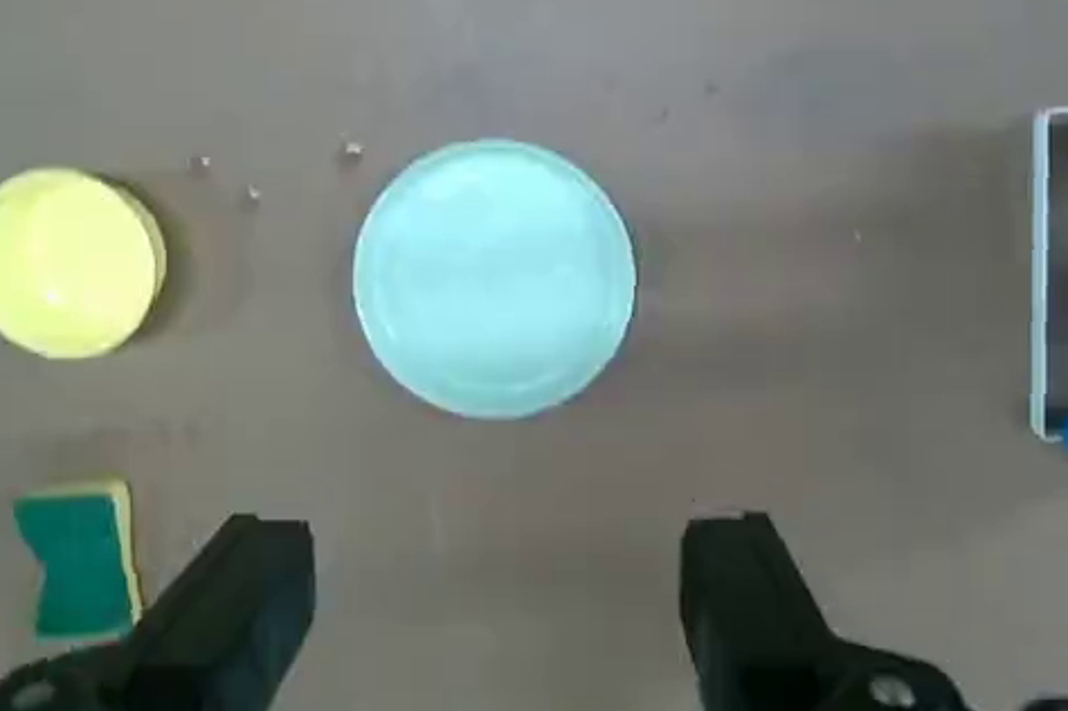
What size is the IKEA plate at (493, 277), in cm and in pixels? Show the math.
Actual span ≈ 18.5 cm
Opposite edges: (354, 280), (635, 280)
Span in pixels = 635 - 354 = 281 px
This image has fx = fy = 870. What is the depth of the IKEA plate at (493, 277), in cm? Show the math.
Depth = focal length · actual span / span in pixels = 870 · 18.5 / 281 = 57.3 cm
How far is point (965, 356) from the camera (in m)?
0.598
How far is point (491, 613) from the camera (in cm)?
62.8
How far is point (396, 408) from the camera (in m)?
0.604
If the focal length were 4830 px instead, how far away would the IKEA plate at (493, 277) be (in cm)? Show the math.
Depth = focal length · actual span / span in pixels = 4830 · 18.5 / 281 = 318.0 cm
